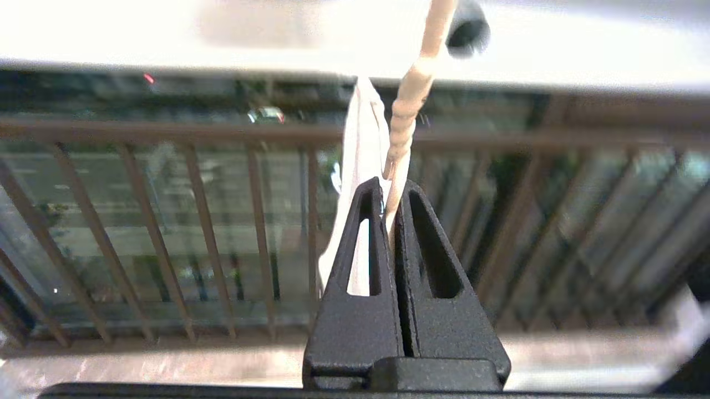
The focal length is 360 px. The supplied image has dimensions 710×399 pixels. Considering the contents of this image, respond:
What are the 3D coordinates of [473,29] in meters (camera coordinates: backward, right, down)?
(-0.706, 0.233, -0.343)

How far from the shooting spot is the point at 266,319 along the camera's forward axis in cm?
117.7

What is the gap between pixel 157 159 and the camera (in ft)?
2.557

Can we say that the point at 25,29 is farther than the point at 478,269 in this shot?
No

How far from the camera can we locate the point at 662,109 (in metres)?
0.838

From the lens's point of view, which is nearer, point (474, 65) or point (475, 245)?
point (474, 65)

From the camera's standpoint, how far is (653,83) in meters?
0.796

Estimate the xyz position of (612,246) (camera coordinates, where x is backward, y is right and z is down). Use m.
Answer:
(-1.074, 0.775, 0.131)

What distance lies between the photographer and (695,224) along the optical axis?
1.043 metres

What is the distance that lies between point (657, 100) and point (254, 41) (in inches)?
35.56

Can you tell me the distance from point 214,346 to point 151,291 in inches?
10.70

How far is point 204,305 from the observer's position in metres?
1.124

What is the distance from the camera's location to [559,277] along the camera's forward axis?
1.149 metres

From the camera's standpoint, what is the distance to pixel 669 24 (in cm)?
72.3

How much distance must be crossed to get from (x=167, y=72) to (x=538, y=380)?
145.5 cm

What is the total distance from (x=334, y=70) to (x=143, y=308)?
0.937m

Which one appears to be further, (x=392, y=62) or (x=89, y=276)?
(x=89, y=276)
